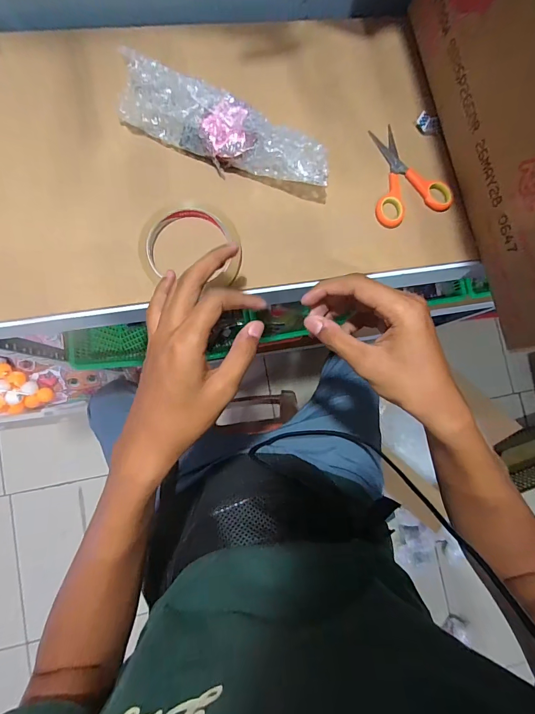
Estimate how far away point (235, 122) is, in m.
0.303
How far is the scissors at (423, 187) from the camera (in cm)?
37.2
